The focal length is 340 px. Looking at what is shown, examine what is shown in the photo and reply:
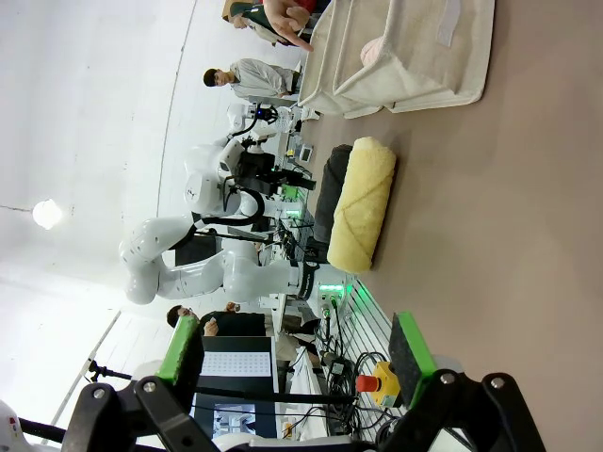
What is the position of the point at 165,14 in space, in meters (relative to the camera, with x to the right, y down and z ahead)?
(-1.806, -2.880, 3.576)

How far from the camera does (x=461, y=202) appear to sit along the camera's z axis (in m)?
0.36

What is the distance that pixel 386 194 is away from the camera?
54.3 centimetres

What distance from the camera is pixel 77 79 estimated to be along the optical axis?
3504 millimetres

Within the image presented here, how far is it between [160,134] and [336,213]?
13.568 feet

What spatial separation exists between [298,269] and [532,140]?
0.90 m

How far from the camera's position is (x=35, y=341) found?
262.4 cm

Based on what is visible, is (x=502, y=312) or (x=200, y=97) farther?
(x=200, y=97)

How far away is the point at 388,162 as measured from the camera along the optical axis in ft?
1.70

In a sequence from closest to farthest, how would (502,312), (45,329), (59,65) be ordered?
(502,312) < (45,329) < (59,65)

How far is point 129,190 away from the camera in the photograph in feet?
13.56

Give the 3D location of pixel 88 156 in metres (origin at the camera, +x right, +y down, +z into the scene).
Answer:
(-2.869, -1.018, 3.849)

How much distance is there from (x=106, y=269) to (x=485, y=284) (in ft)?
16.07

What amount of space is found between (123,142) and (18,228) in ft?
7.08

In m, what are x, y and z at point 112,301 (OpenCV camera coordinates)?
(-2.359, 0.860, 3.719)

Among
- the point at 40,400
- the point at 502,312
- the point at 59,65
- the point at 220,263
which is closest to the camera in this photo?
the point at 502,312

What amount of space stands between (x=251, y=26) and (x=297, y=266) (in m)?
3.77

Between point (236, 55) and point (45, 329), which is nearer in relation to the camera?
point (45, 329)

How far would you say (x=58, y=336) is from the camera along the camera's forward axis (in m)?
2.83

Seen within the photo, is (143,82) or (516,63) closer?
(516,63)

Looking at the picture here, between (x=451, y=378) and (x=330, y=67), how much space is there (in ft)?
2.01

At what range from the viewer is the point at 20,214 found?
12.208 ft

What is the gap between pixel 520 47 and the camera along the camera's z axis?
26.3 cm
